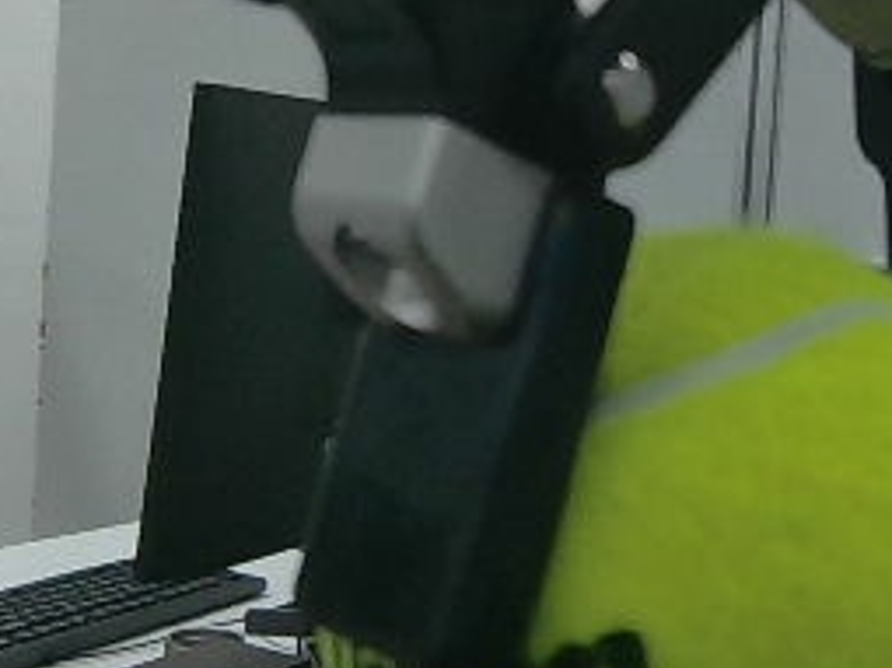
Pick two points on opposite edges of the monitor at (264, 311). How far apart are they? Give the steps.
True size ≈ 31.6 cm
Edge pixels: (233, 566), (291, 101)
Apparent size = √((291 − 233)² + (566 − 101)²) = 469 px
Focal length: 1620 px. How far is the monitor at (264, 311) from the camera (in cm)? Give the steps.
Distance from the camera = focal length × true size / apparent size = 1620 × 31.6 / 469 = 109.2 cm
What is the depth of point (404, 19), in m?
0.113
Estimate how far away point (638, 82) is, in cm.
12.7
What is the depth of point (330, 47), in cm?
12.2
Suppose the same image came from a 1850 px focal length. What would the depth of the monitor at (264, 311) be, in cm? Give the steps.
Distance from the camera = focal length × true size / apparent size = 1850 × 31.6 / 469 = 124.6 cm
